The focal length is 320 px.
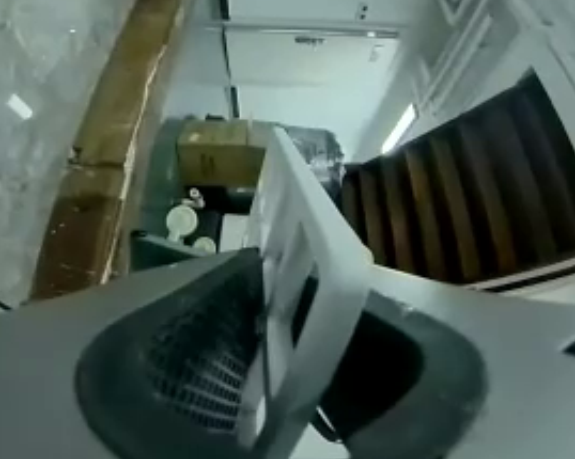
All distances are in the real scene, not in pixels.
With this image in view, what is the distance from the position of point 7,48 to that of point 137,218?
0.79 meters

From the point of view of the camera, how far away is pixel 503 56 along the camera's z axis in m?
2.00

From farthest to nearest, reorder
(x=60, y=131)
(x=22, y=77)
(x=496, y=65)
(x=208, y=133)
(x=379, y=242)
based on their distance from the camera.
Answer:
(x=379, y=242) > (x=496, y=65) > (x=208, y=133) > (x=60, y=131) > (x=22, y=77)

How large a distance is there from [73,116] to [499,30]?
2.99 meters

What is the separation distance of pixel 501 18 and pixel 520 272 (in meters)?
1.92

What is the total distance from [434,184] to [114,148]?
7.906 feet

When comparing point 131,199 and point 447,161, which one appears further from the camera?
point 447,161

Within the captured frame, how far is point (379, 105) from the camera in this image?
4.22 metres

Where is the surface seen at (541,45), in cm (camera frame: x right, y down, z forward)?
(174.0, -103.9, 160.6)

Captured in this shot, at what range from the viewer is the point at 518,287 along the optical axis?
2.16 m

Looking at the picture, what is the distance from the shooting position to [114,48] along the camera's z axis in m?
1.29

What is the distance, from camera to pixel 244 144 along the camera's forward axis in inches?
67.68

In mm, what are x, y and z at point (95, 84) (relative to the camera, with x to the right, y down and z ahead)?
(-890, -603, 1218)

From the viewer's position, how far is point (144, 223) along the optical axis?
53.16 inches

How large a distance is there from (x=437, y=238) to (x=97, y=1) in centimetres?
281.4

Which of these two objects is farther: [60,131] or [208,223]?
[208,223]

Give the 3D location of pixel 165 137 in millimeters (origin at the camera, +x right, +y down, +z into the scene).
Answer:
(-629, -442, 1547)

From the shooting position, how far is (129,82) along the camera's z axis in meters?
1.25

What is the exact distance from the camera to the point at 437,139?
101.50 inches

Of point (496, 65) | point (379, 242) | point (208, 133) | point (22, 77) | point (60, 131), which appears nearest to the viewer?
point (22, 77)

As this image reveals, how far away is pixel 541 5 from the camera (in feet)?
5.37

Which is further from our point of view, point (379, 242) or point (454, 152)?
point (379, 242)

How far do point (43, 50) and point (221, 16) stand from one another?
2341mm
